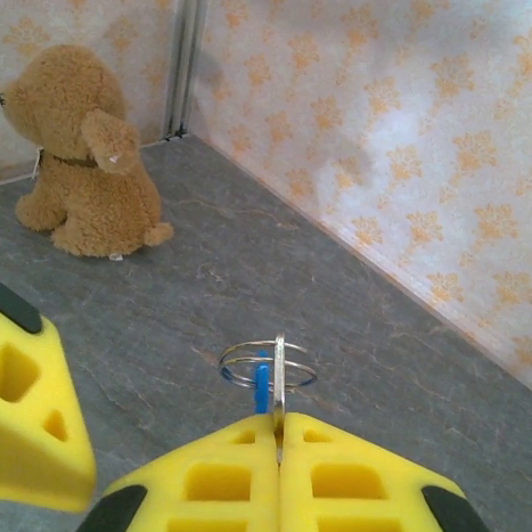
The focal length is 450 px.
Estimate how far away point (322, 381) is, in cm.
51.7
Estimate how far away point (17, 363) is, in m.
0.097
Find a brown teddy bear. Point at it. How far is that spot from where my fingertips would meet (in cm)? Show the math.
Where the fingertips would meet: at (284, 437), depth ≈ 9.3 cm
Brown teddy bear: at (93, 194), depth ≈ 50.2 cm
Forward = object depth − fingertip depth = 50.2 − 9.3 = 40.9 cm
Right of the fingertips ≈ -21.4 cm
Down from the fingertips ≈ -12.1 cm
Distance = √(forward² + right² + down²) = √(40.9² + (-21.4)² + (-12.1)²) = 47.7 cm
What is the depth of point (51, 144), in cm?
46.0
